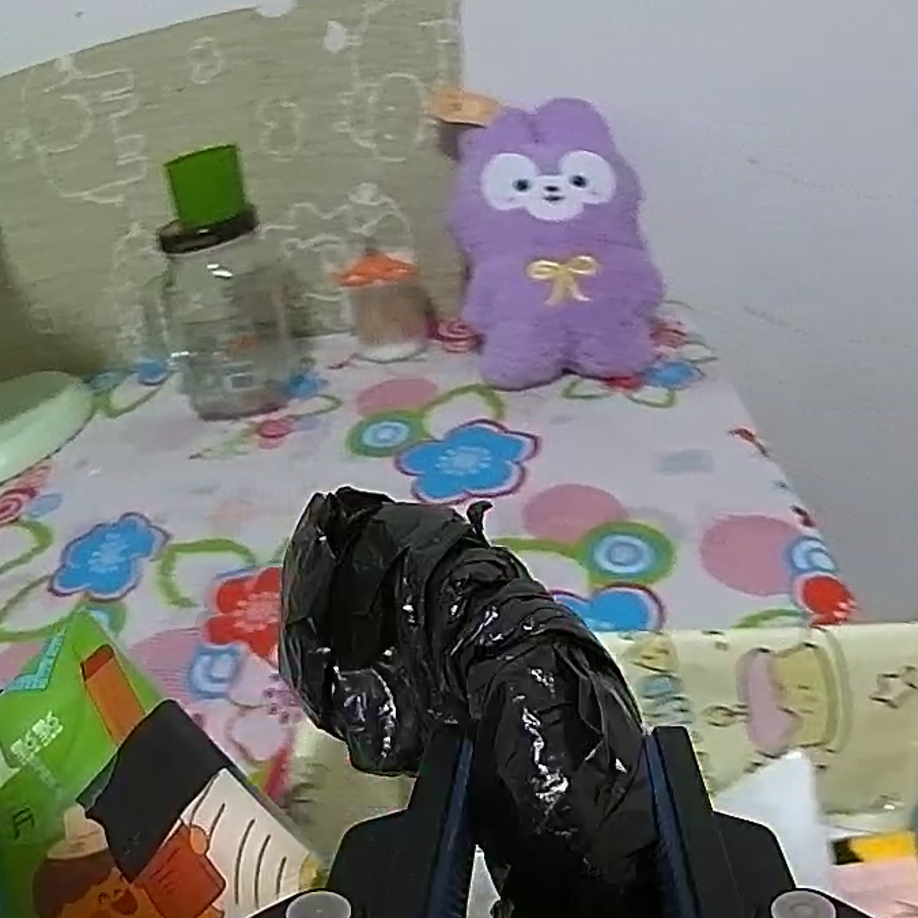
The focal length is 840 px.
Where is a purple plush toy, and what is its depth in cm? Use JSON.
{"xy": [543, 214], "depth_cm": 53.8}
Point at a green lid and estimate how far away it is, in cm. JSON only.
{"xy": [210, 177], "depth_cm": 47.5}
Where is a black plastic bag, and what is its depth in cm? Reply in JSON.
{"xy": [414, 626], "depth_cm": 12.2}
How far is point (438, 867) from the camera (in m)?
0.09
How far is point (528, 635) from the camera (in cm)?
11.2
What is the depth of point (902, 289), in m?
0.71
